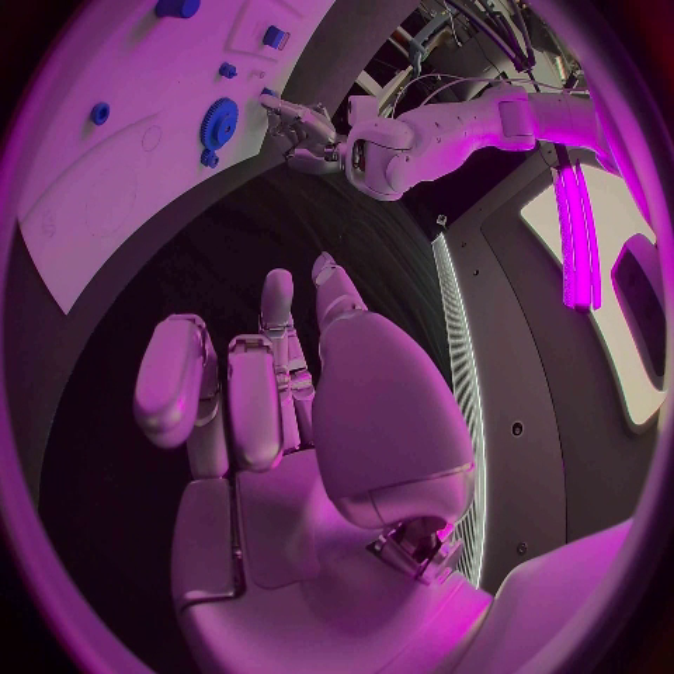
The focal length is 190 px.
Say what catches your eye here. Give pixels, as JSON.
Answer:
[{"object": "board", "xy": [127, 156]}]

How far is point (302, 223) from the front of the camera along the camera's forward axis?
97.2 cm

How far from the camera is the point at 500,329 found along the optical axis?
121.8cm

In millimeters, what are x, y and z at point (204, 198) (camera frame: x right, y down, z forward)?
(-221, -193, 250)

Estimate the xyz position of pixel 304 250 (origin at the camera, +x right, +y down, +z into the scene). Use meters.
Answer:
(-0.139, -0.355, 0.923)

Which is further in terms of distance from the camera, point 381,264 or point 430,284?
point 430,284

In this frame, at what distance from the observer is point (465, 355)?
4.849 ft

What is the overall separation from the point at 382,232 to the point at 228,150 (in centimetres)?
155.2

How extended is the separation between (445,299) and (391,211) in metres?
1.039

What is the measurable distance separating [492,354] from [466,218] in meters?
1.731

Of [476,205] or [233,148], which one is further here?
[476,205]

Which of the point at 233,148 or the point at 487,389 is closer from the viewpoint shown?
the point at 233,148

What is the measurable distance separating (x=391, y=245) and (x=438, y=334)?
32.05 inches

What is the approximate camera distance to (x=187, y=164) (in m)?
0.160

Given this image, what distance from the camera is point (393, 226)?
5.734 ft

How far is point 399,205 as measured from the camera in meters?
2.130

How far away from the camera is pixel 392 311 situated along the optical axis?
1.242 metres

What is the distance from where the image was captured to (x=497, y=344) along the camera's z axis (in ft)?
3.960
